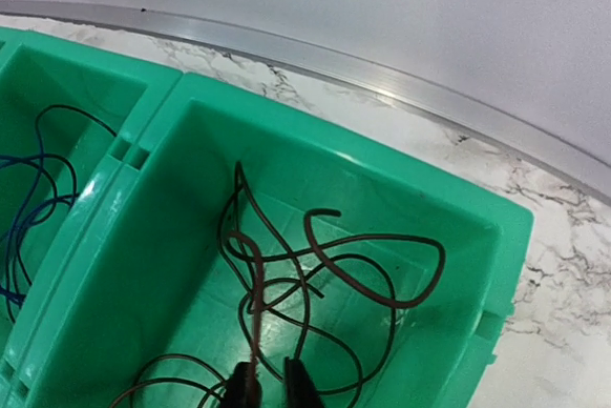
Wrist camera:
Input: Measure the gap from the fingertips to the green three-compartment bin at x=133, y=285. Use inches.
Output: about 2.4 inches
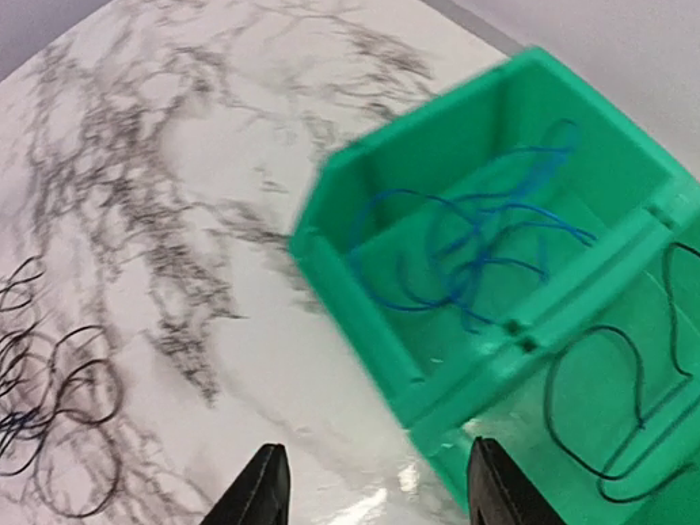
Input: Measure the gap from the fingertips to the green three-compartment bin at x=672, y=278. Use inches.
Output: about 8.5 inches
